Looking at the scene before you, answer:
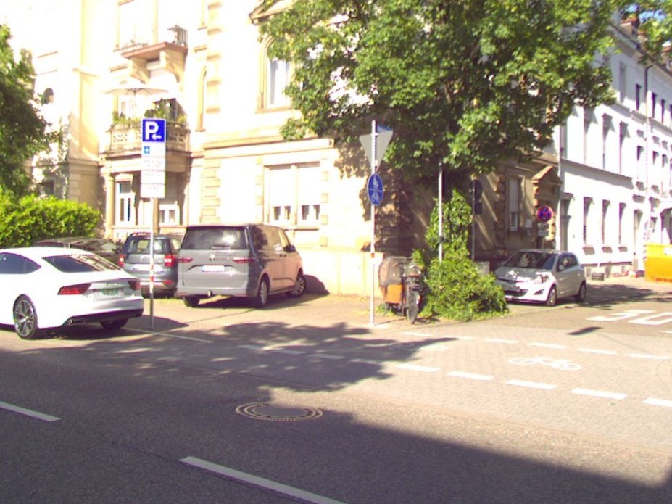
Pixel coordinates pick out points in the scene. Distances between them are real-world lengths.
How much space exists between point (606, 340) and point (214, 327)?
22.9ft

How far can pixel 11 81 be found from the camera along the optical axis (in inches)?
595

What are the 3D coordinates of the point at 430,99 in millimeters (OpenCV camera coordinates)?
(1909, -3032, 14954)

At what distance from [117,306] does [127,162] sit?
16.2m

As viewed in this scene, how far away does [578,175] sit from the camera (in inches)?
1295

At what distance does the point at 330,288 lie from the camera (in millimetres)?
20128

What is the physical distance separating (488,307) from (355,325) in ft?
12.7

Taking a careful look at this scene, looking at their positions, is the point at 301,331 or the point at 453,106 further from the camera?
the point at 453,106

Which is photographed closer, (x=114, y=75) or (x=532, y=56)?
(x=532, y=56)

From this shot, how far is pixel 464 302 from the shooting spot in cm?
1580

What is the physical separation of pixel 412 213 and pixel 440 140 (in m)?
5.08

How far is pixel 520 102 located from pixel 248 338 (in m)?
8.70

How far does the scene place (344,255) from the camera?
20.9 metres

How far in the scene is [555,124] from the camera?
16818 millimetres

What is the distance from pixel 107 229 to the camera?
2703 centimetres

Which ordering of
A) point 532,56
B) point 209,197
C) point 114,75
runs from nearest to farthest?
point 532,56 < point 209,197 < point 114,75

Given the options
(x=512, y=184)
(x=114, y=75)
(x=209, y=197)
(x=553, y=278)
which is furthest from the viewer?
(x=114, y=75)

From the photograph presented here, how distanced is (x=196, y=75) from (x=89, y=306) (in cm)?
1734

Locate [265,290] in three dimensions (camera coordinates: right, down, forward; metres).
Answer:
(-1.61, 0.84, 16.23)

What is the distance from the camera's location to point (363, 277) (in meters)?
19.5

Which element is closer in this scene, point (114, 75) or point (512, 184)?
point (512, 184)

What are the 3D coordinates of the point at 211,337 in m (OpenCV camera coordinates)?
(-2.15, 1.43, 12.35)

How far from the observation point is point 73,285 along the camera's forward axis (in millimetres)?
10758
